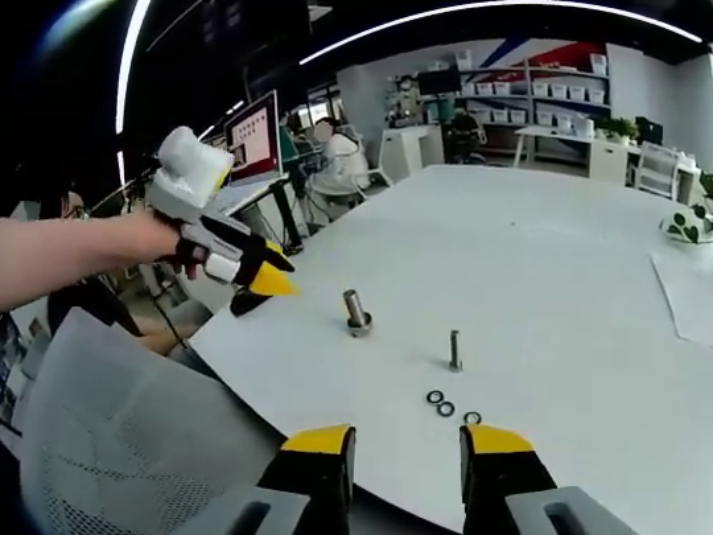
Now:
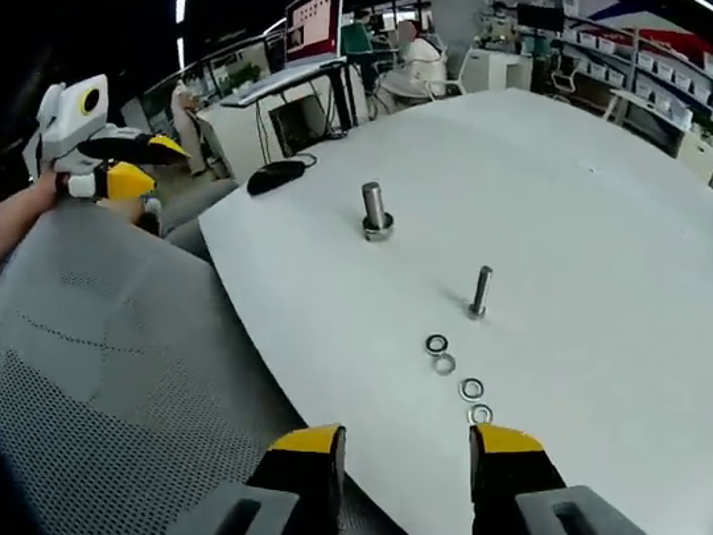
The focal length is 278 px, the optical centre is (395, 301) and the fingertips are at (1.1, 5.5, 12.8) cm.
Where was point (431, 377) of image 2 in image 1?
[438, 421]
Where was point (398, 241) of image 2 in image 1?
[378, 331]
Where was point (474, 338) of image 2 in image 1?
[462, 385]
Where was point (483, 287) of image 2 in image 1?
[456, 346]
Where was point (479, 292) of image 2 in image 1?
[454, 350]
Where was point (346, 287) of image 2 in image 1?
[349, 376]
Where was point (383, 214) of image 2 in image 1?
[363, 314]
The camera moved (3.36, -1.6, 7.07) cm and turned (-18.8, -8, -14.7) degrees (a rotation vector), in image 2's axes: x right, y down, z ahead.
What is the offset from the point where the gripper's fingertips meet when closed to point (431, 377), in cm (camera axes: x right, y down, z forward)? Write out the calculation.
Match in image 1: (438, 421)
Lens distortion: too large to triangulate
Depth by eye ≈ 21.8 cm
Right of the camera ≈ 2.9 cm
Down from the camera ≈ 6.1 cm
Offset = (right, down, depth) - fingertips = (2.9, 6.1, 21.8) - (1.1, 5.5, 12.8) = (1.8, 0.6, 9.0) cm
Between the fingers? no
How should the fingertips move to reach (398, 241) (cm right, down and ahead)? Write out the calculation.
Match in image 1: (378, 331)
Lens distortion: small
Without the rotation = (378, 331) rotated by (18.8, 8, 14.7) degrees = (422, 239)
Disparity in x = 422 - 398 = 24 px
Pixels from centre = 422 - 395 = 27 px
Depth = (focal length × move right - pixels from centre × move ahead) / disparity = (278 × 3.36 - 27 × 7.07) / 24 = (934.08 - 190.89) / 24 = 743.19 / 24 = 31.0 cm
Right of the camera ≈ 0.3 cm
Down from the camera ≈ -6.9 cm
Offset = (right, down, depth) - fingertips = (0.3, -6.9, 31.0) - (1.1, 5.5, 12.8) = (-0.8, -12.4, 18.2) cm
Between the fingers? no
